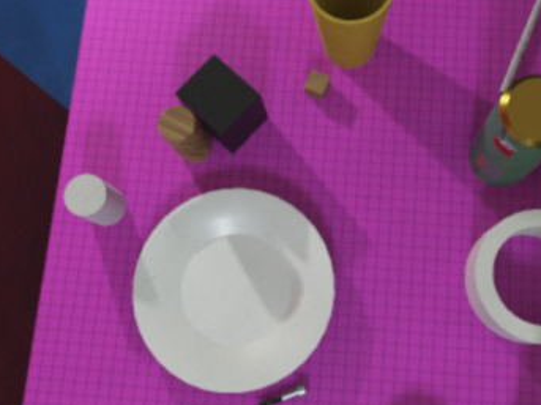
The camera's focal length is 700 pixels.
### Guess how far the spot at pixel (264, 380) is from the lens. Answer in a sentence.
The spot at pixel (264, 380) has a depth from the camera of 56 cm.

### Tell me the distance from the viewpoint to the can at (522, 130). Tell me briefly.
The scene depth at the can at (522, 130) is 46 cm.

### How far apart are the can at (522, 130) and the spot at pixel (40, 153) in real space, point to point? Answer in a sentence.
The estimated distance from the spot at pixel (40, 153) to the can at (522, 130) is 101 cm.

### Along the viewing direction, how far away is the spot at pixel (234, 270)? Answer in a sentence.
By my estimate, the spot at pixel (234, 270) is 59 cm from the camera.

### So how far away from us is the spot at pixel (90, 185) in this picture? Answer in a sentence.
The camera's distance to the spot at pixel (90, 185) comes out to 57 cm.

